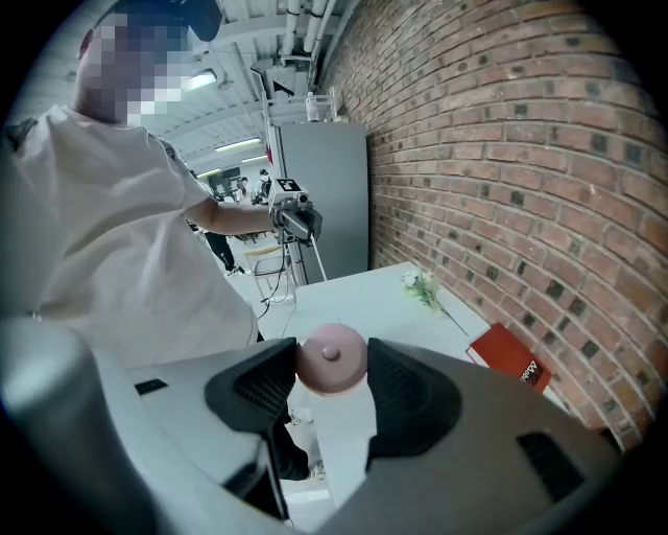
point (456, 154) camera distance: 0.388 metres.
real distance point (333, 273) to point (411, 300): 0.684 metres.
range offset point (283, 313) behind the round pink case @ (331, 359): 1.527 metres.
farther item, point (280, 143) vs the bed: Bed not visible.
